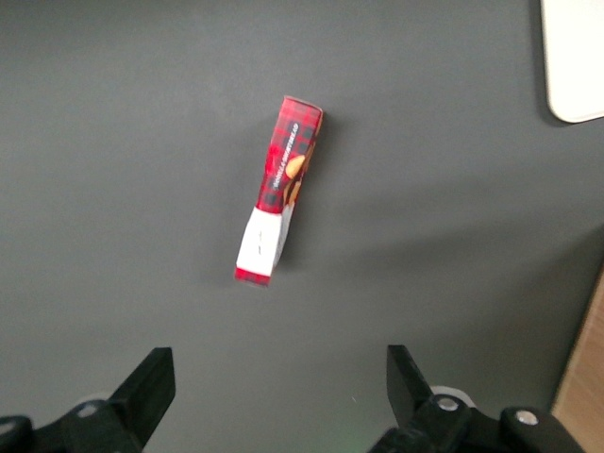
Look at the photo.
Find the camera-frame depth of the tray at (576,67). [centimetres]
Roughly 43.3 centimeters.
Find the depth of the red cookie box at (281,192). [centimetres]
Roughly 38.3 centimeters.
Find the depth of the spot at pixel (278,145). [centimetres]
Roughly 36.8 centimeters.
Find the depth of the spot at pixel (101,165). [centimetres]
Roughly 49.2 centimeters.
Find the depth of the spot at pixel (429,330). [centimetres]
Roughly 54.0 centimeters.
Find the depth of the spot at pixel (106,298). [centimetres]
Roughly 54.8 centimeters.
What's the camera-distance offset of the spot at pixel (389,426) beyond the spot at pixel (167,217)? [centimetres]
Roughly 8.3 centimeters.
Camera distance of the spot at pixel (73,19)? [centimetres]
Roughly 44.3 centimeters.
